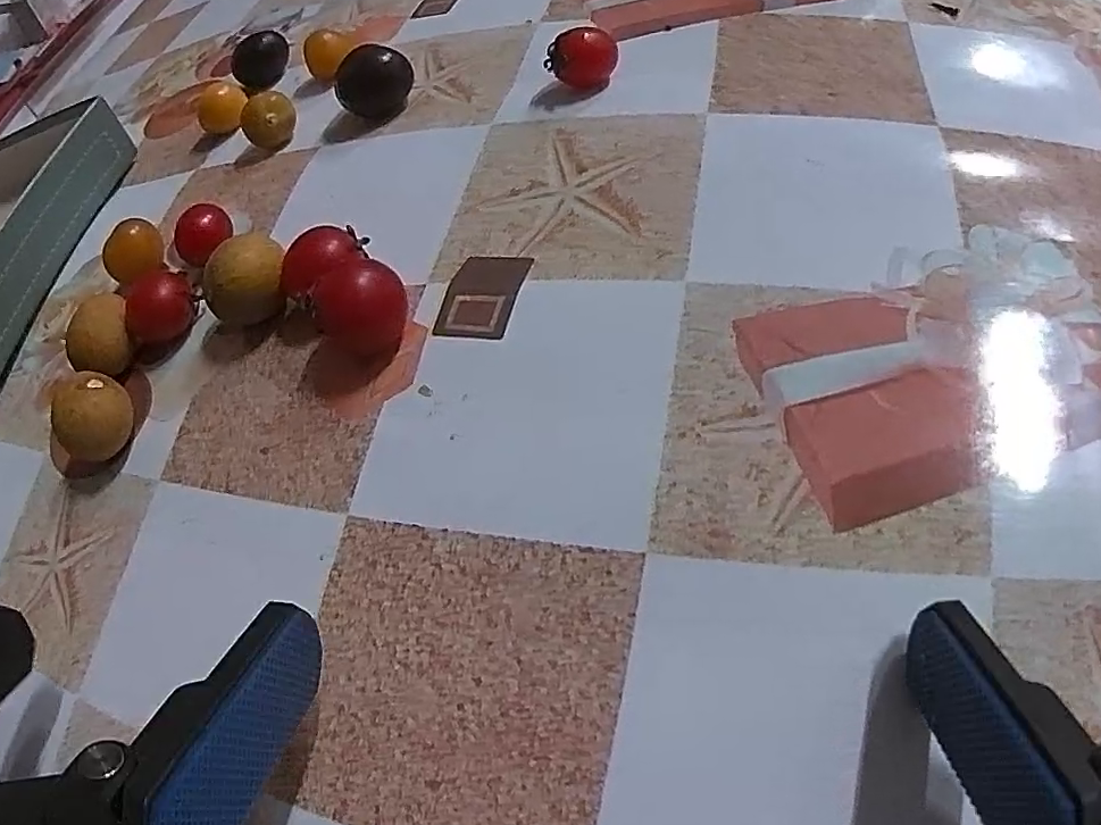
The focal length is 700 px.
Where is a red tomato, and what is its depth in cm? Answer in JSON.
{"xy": [359, 299], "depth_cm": 14.7}
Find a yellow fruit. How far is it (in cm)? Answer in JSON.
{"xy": [245, 268], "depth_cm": 15.9}
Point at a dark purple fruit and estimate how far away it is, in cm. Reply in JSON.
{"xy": [259, 63], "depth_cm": 23.8}
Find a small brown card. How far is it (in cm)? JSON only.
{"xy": [480, 299], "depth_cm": 16.5}
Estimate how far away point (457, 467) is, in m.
0.14
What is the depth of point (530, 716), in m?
0.12
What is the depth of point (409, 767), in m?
0.11
